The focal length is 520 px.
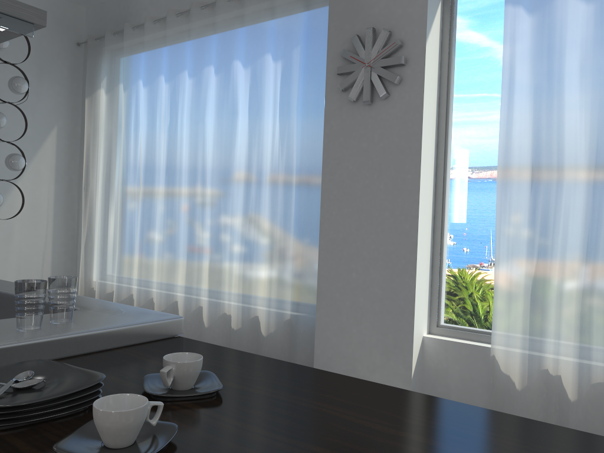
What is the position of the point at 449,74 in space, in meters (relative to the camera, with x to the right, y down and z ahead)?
(0.98, -1.01, 3.47)

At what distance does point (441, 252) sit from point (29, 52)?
3981 mm

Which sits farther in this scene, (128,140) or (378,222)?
(128,140)

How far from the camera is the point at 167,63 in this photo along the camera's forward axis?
15.8ft

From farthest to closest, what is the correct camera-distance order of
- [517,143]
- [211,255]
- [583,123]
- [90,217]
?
[90,217]
[211,255]
[517,143]
[583,123]

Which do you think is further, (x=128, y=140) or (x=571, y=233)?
(x=128, y=140)

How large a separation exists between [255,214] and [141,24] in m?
2.39

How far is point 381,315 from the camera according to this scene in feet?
11.3

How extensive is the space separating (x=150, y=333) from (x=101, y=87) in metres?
4.75

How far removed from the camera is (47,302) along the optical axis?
172cm

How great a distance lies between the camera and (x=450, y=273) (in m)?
3.45

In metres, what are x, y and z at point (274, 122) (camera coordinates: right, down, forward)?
(-0.21, -0.81, 4.07)

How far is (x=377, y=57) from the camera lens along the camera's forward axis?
3435 mm

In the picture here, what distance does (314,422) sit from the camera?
0.90m

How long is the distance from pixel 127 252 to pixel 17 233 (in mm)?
1189

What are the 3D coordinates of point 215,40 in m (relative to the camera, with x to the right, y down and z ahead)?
(-0.74, -1.58, 4.46)

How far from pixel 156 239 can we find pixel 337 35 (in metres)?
2.52

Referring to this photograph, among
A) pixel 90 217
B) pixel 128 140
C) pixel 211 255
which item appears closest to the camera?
pixel 211 255

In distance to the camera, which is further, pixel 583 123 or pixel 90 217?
pixel 90 217

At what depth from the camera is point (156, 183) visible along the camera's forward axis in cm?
497

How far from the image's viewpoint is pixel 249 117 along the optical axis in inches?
165

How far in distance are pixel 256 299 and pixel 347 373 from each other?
102 cm

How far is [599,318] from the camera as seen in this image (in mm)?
2784
